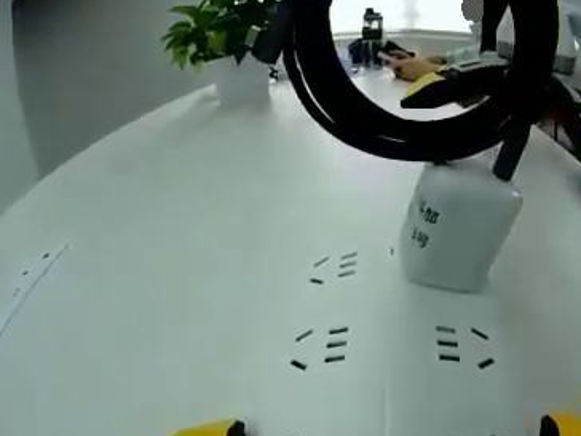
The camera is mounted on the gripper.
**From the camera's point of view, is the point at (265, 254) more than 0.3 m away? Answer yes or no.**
No.

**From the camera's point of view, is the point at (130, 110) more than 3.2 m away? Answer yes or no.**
No.

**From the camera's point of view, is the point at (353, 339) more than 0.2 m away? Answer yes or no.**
No.

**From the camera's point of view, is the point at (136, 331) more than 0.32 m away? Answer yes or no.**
No.

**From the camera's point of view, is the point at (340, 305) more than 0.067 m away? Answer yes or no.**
Yes.

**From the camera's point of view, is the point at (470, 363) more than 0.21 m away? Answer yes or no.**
No.

